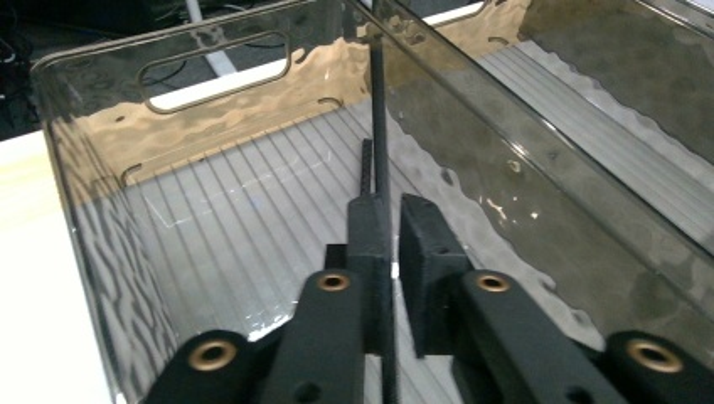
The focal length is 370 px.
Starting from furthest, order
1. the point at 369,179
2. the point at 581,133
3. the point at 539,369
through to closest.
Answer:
the point at 581,133 → the point at 369,179 → the point at 539,369

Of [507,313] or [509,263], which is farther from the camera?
[509,263]

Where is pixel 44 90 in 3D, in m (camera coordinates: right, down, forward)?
(-0.130, -0.046, 0.150)

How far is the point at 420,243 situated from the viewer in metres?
0.081

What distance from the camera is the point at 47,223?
7.65 inches

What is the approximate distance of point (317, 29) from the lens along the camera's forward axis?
0.214m

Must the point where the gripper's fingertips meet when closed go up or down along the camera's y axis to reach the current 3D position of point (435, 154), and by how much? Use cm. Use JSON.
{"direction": "up", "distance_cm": 3.3}

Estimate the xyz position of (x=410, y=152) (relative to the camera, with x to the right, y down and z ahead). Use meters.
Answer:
(0.031, -0.029, 0.215)

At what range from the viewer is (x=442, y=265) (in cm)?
7.7

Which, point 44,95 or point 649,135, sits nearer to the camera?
point 44,95

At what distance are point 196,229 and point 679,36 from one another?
31.8 centimetres

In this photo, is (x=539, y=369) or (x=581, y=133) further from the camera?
(x=581, y=133)

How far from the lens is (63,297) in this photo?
0.173m

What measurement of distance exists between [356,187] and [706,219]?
22.1 centimetres

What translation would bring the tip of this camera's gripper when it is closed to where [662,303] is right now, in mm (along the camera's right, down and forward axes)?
(87, 25, 1)

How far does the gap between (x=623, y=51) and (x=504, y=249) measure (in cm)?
19.6

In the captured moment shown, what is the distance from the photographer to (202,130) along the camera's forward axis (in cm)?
22.2

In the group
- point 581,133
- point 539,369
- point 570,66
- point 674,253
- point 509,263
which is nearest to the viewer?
point 539,369

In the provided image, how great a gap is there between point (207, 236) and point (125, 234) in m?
0.040

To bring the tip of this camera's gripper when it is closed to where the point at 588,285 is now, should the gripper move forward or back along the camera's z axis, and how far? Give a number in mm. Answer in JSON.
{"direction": "forward", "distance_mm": 27}

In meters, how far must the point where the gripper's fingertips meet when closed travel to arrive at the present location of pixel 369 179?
0.110

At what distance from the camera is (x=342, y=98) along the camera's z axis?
25.6cm

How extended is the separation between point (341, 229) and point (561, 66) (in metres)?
0.239

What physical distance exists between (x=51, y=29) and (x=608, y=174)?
1626mm

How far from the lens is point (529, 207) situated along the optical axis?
0.503 ft

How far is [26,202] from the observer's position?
20.1 cm

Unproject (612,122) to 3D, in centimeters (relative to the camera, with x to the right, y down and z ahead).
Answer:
(19.2, -6.0, 27.3)
